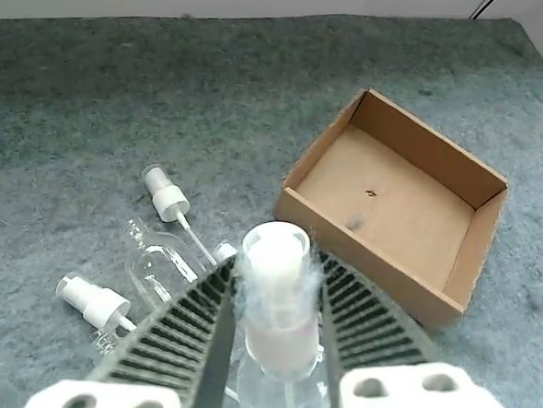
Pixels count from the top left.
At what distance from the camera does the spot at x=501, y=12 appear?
Maybe 59.4 centimeters.
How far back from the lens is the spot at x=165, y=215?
It's 29.7 centimeters away.
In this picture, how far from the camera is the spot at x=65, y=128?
About 32.5 centimeters from the camera.
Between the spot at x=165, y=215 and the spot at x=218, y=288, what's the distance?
About 19.1 centimeters apart.
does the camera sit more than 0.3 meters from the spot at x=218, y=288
No
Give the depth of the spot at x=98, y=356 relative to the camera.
Roughly 24.8 centimeters from the viewpoint.
